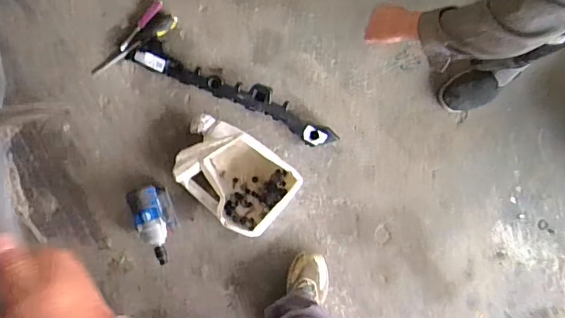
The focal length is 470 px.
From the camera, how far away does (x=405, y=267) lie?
4.145 feet

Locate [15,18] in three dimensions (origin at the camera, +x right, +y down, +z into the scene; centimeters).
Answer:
(-66.9, -35.4, 117.1)

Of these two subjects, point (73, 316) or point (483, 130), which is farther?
point (483, 130)

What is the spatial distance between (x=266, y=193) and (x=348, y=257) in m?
0.28

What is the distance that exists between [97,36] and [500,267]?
125.7cm

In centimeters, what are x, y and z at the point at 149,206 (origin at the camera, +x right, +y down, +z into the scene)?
(-27.3, 9.8, 95.8)

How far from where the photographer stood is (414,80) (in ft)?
4.27

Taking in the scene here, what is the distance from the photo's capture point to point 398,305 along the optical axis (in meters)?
1.27

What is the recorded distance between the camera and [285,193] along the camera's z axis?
121.2 centimetres

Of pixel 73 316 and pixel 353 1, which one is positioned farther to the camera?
pixel 353 1

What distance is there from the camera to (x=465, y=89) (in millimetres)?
1281

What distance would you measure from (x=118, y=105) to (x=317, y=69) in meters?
0.53

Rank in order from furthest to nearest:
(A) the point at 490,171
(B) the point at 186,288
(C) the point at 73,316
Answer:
(A) the point at 490,171, (B) the point at 186,288, (C) the point at 73,316

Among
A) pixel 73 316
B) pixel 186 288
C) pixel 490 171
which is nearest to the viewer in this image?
pixel 73 316

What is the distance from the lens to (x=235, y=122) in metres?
1.23

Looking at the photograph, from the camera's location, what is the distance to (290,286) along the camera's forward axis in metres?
1.18

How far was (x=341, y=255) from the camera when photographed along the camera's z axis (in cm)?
125.1

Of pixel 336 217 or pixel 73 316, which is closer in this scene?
pixel 73 316

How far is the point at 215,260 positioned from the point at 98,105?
0.50m

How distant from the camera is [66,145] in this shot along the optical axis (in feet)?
3.83

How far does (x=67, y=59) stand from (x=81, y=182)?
1.035ft

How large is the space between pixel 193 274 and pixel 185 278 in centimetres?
2.2

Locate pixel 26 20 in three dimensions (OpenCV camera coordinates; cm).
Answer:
(-64.5, -34.9, 117.6)
